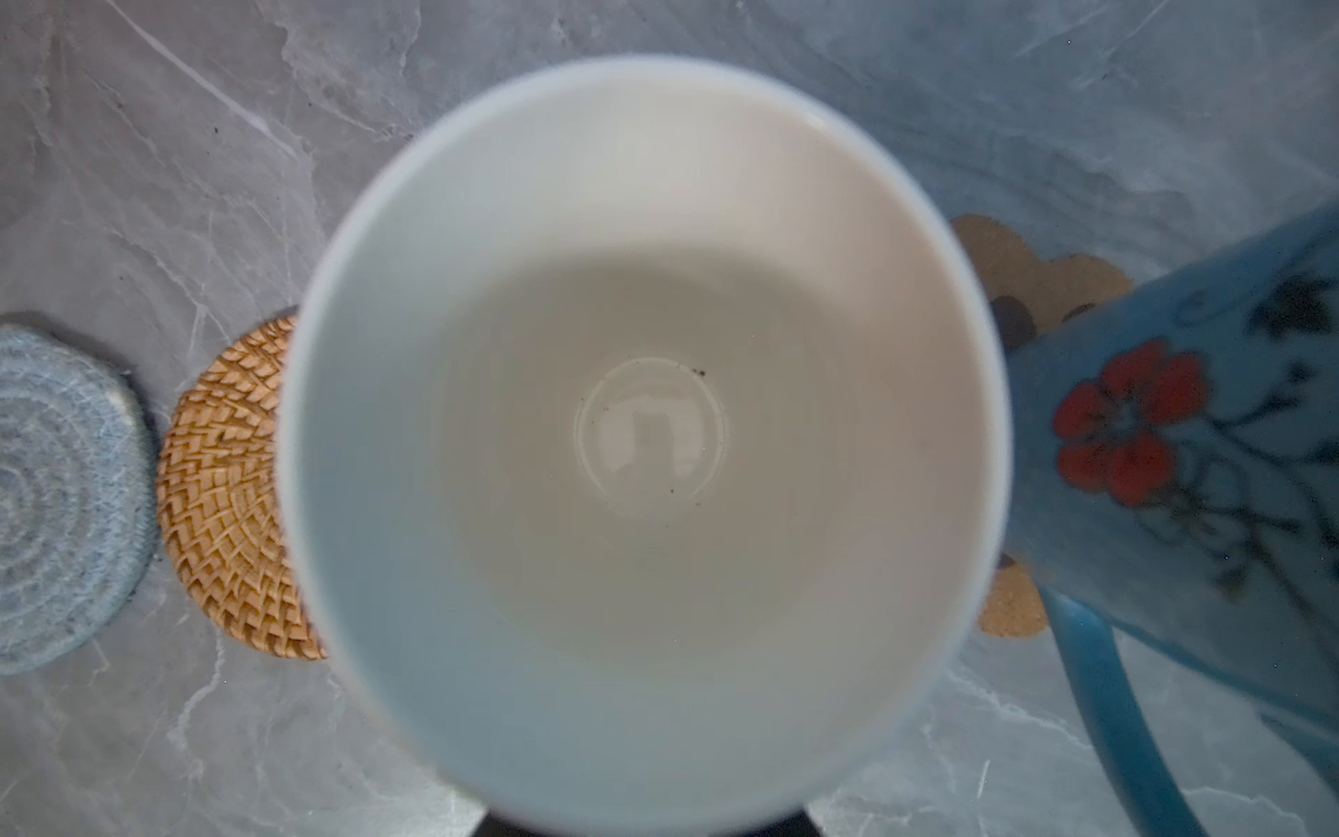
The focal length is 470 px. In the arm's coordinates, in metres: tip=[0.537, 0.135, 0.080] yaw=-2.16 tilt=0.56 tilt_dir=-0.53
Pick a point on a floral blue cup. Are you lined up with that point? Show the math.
Floral blue cup: pixel (1174, 536)
Where the gripper would land: (648, 674)
Gap right in the picture ~ 0.080 m
Gap up in the picture ~ 0.029 m
Picture right, in the arm's axes = (cos(yaw), sin(yaw)) = (cos(-2.16), sin(-2.16)) = (-0.556, -0.831)
Picture up, in the arm's axes = (-sin(yaw), cos(yaw)) = (0.831, -0.556)
Move = gap right * picture right + gap up * picture up = 0.080 * (-0.556, -0.831) + 0.029 * (0.831, -0.556) = (-0.020, -0.083) m
Goal = tip + move = (0.537, 0.135) + (-0.020, -0.083) = (0.517, 0.052) m
Distance to move = sqrt((-0.020)**2 + (-0.083)**2) = 0.085 m
Lined up (within 0.02 m)? 0.085 >= 0.02, so no
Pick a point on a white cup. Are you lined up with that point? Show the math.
White cup: pixel (644, 428)
Where the gripper would land: (648, 674)
Gap right in the picture ~ -0.003 m
Gap up in the picture ~ 0.049 m
Picture right, in the arm's axes = (cos(yaw), sin(yaw)) = (cos(-2.16), sin(-2.16)) = (-0.556, -0.831)
Picture up, in the arm's axes = (-sin(yaw), cos(yaw)) = (0.831, -0.556)
Move = gap right * picture right + gap up * picture up = -0.003 * (-0.556, -0.831) + 0.049 * (0.831, -0.556) = (0.042, -0.025) m
Goal = tip + move = (0.537, 0.135) + (0.042, -0.025) = (0.579, 0.110) m
Distance to move = sqrt(0.042**2 + (-0.025)**2) = 0.049 m
Lined up (within 0.02 m)? 0.049 >= 0.02, so no
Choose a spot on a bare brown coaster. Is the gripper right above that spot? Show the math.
Bare brown coaster: pixel (1039, 291)
Where the gripper would land: (648, 674)
Gap right in the picture ~ 0.129 m
Gap up in the picture ~ 0.091 m
Picture right, in the arm's axes = (cos(yaw), sin(yaw)) = (cos(-2.16), sin(-2.16)) = (-0.556, -0.831)
Picture up, in the arm's axes = (-sin(yaw), cos(yaw)) = (0.831, -0.556)
Move = gap right * picture right + gap up * picture up = 0.129 * (-0.556, -0.831) + 0.091 * (0.831, -0.556) = (0.004, -0.158) m
Goal = tip + move = (0.537, 0.135) + (0.004, -0.158) = (0.541, -0.023) m
Distance to move = sqrt(0.004**2 + (-0.158)**2) = 0.158 m
Lined up (within 0.02 m)? 0.158 >= 0.02, so no
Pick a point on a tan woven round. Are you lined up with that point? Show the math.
Tan woven round: pixel (216, 460)
Where the gripper would land: (648, 674)
Gap right in the picture ~ -0.147 m
Gap up in the picture ~ 0.040 m
Picture right, in the arm's axes = (cos(yaw), sin(yaw)) = (cos(-2.16), sin(-2.16)) = (-0.556, -0.831)
Picture up, in the arm's axes = (-sin(yaw), cos(yaw)) = (0.831, -0.556)
Move = gap right * picture right + gap up * picture up = -0.147 * (-0.556, -0.831) + 0.040 * (0.831, -0.556) = (0.115, 0.100) m
Goal = tip + move = (0.537, 0.135) + (0.115, 0.100) = (0.652, 0.235) m
Distance to move = sqrt(0.115**2 + 0.100**2) = 0.152 m
Lined up (within 0.02 m)? 0.152 >= 0.02, so no
